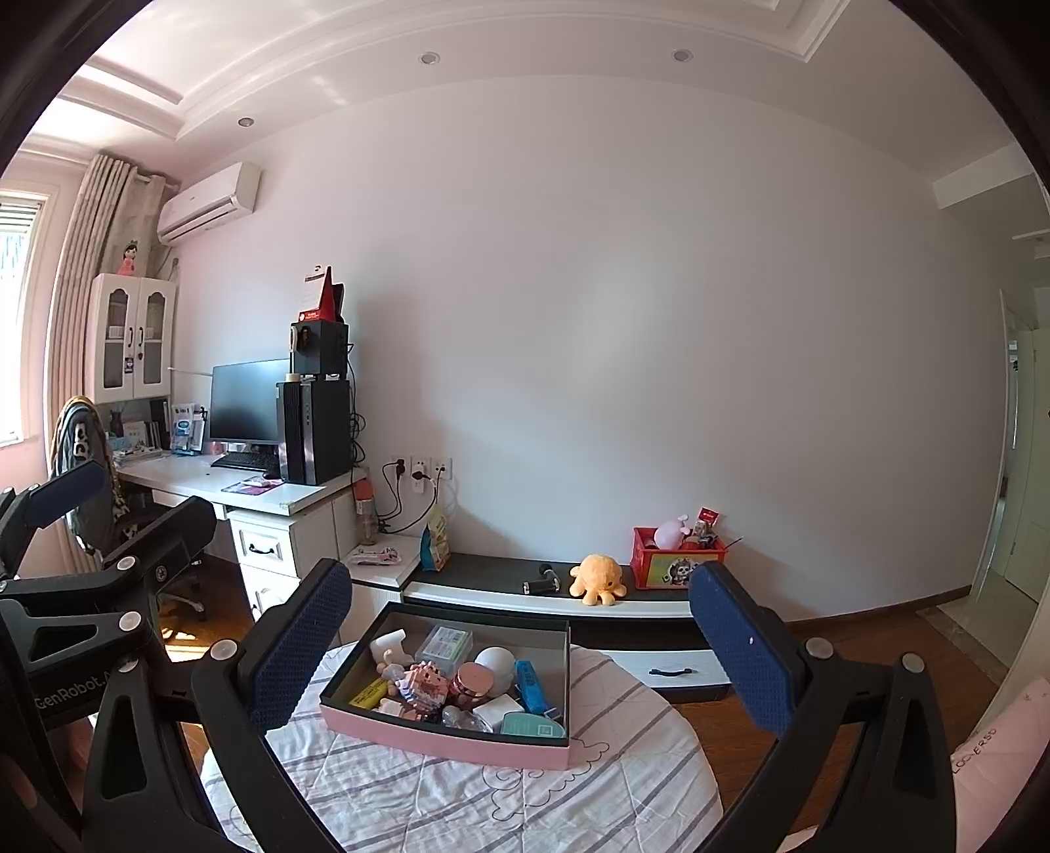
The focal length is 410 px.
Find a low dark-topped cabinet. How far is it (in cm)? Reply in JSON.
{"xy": [486, 575], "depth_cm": 141.1}
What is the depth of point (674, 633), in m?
1.184
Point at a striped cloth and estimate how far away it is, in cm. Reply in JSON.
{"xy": [591, 788], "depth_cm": 30.0}
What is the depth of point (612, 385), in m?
1.436
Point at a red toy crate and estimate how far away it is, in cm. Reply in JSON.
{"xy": [676, 561], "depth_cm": 128.7}
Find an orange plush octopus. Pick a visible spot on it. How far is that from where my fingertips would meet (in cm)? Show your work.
Where the fingertips would meet: pixel (520, 561), depth: about 12.9 cm
Orange plush octopus: pixel (596, 578), depth: about 124.9 cm
Ahead = object depth - fingertip depth = 124.9 - 12.9 = 112.0 cm
Right of the fingertips: about 25.3 cm
Down from the fingertips: about 38.0 cm
Distance = sqrt(ahead^2 + right^2 + down^2) = sqrt(112.0^2 + 25.3^2 + 38.0^2) = 120.9 cm
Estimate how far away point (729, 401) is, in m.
1.389
